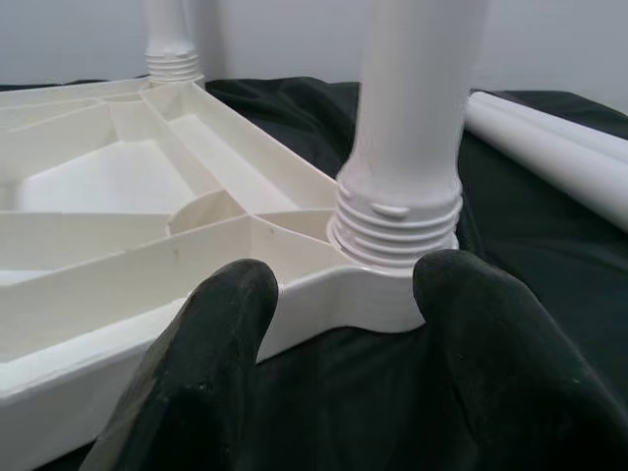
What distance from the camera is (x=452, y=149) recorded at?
0.470 ft

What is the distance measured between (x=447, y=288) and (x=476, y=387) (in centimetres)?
2.1

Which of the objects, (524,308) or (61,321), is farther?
(61,321)

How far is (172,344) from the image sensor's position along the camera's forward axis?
0.205 feet

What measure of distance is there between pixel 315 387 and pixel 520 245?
14.2 centimetres

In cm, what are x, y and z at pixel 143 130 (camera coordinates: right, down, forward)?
(-14.7, -9.1, 34.0)

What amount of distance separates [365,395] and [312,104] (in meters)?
0.33

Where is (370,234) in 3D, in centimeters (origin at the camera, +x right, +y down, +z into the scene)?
(2.2, -0.1, 15.6)

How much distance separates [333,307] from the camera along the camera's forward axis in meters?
0.17

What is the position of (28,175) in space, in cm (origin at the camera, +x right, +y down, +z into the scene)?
(-21.5, -4.5, 29.6)

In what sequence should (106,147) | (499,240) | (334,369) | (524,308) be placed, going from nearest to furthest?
(524,308) < (334,369) < (499,240) < (106,147)

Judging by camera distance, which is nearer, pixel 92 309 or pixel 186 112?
pixel 92 309

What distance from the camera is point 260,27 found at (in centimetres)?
44.1

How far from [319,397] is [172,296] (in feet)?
0.27

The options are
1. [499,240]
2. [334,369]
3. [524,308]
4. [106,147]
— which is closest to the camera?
[524,308]

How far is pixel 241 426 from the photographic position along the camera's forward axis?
6.9 cm

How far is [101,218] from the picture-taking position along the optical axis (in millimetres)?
196

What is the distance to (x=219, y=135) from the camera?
340 millimetres

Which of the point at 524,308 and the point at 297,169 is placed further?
the point at 297,169

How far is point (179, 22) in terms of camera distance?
1.313ft

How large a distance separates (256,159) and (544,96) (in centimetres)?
37.6

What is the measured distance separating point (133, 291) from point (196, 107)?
0.25 meters

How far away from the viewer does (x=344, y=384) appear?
157 mm
